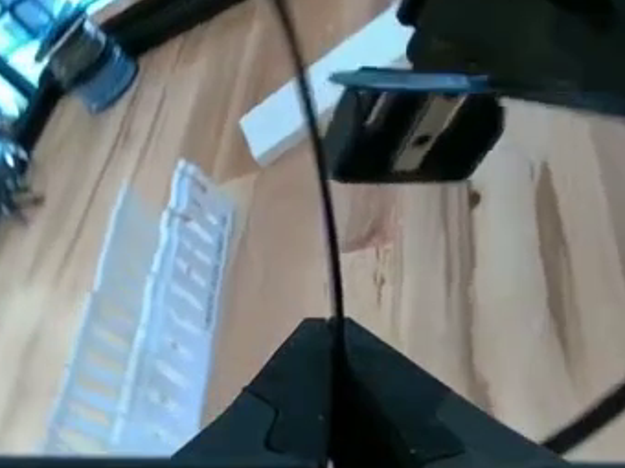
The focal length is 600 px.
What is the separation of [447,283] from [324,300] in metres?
0.061

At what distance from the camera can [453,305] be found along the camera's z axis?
0.250 meters

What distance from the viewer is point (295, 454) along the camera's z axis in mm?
59

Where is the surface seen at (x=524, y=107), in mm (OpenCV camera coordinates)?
(101, -61, 295)

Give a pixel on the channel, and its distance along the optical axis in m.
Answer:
[153,311], 0.283 m

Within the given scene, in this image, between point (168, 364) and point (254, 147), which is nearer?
point (168, 364)

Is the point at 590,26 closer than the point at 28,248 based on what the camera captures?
Yes

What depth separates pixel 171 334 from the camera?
0.949 feet

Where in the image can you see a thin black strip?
(317,147)

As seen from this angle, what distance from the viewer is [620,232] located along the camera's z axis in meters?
0.233

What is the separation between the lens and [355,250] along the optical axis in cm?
29.6

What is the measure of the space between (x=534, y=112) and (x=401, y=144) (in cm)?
11.0

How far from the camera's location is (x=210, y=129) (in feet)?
1.451

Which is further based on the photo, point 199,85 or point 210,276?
point 199,85

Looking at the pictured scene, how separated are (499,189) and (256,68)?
24.9cm

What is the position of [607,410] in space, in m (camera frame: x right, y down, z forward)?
(0.096, 0.058, 0.199)

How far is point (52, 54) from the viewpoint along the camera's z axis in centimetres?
54.7

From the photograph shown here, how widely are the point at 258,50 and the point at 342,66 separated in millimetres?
121

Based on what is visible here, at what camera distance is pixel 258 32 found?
49.5 cm
